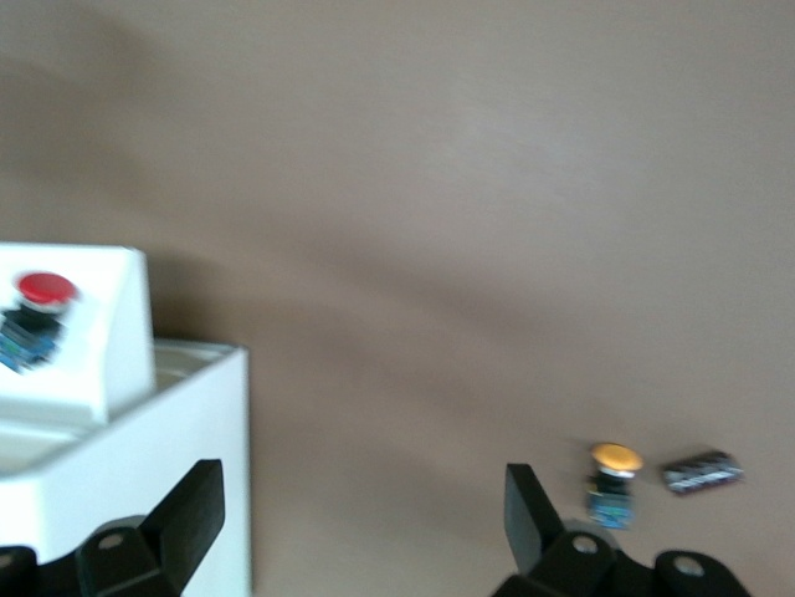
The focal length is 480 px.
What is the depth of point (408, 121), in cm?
46.6
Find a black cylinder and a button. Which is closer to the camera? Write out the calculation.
Black cylinder: at (701, 473), depth ≈ 46.9 cm
Button: at (46, 290), depth ≈ 37.3 cm
Depths: 37.3 < 46.9
Answer: button
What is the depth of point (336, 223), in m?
0.497
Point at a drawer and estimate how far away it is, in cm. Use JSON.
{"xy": [87, 361], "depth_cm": 38.1}
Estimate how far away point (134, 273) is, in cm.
37.9
